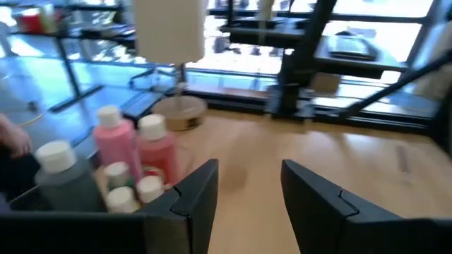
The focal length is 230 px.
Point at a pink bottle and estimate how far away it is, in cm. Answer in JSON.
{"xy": [156, 140], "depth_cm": 28.1}
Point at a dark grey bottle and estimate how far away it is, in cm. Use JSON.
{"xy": [65, 180], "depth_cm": 22.6}
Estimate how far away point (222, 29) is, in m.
1.059
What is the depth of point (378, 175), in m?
0.447
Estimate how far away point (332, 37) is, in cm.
120.4
